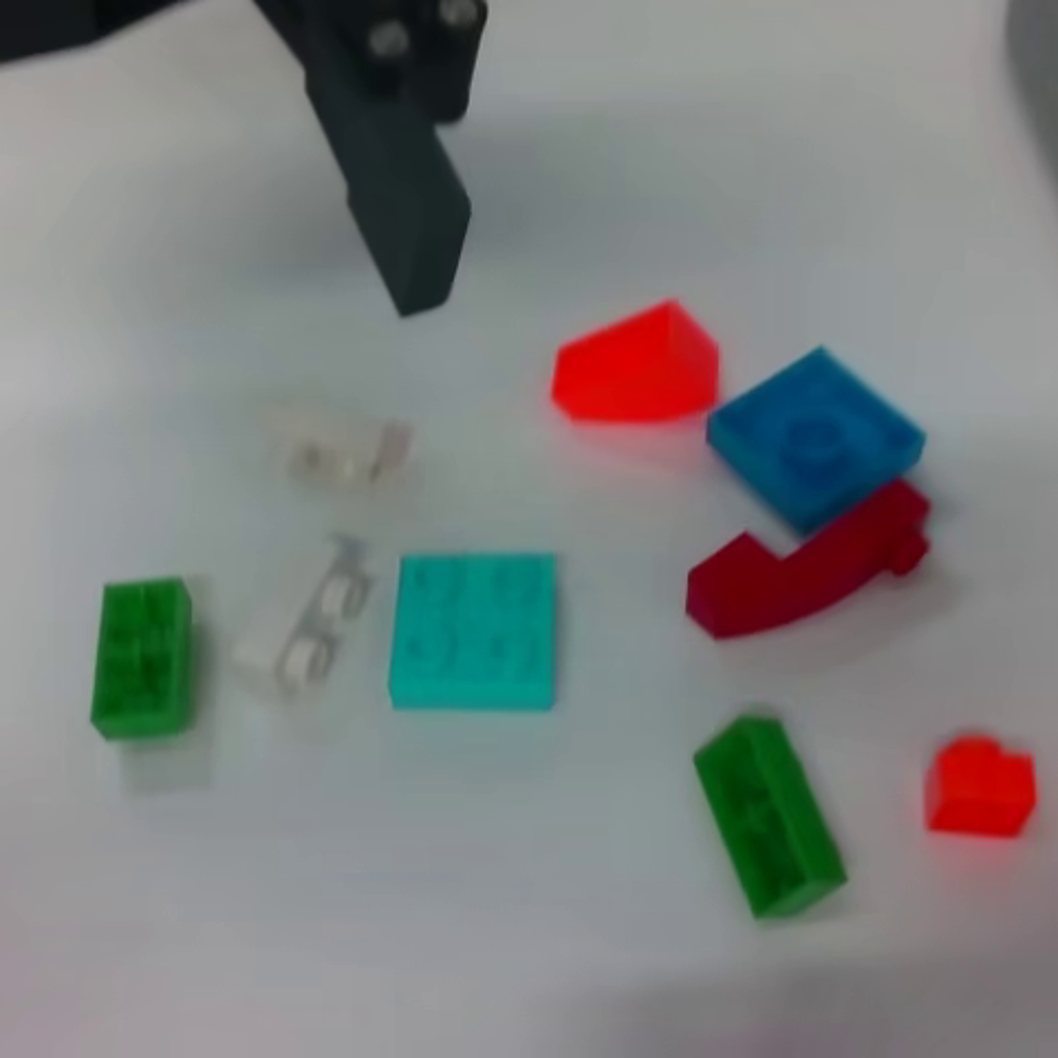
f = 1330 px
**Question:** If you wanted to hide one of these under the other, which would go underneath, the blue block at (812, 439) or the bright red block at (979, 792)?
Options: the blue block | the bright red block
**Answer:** the bright red block

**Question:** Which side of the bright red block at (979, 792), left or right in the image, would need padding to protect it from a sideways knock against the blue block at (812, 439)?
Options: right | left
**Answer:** left

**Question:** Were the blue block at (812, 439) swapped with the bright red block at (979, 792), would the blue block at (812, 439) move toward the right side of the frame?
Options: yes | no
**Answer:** yes

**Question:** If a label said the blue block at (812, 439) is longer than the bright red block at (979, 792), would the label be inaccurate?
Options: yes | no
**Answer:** no

